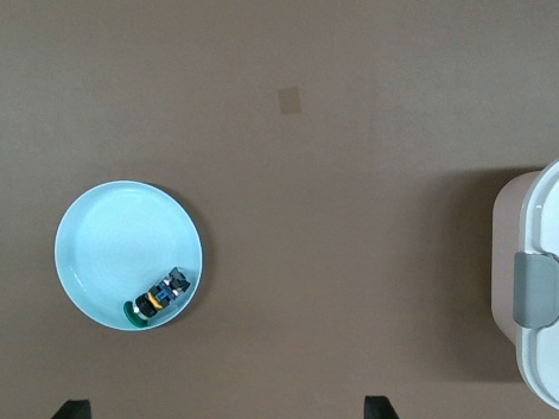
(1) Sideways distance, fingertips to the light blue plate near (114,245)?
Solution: Left 17.3 centimeters
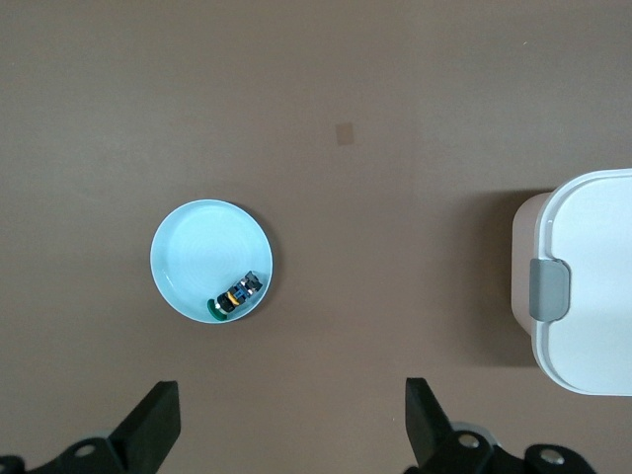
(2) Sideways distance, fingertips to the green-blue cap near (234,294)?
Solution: Left 11.0 centimeters
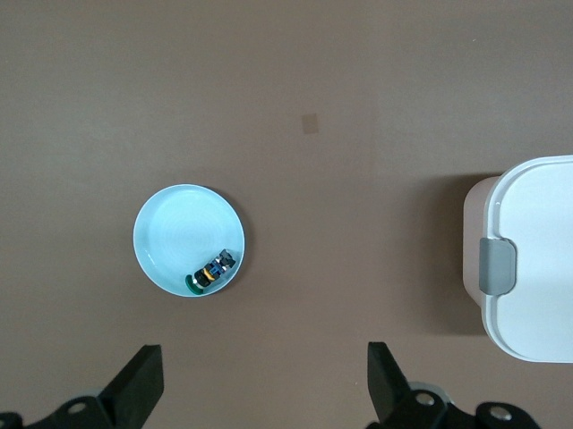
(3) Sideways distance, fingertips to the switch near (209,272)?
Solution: Left 11.5 centimeters
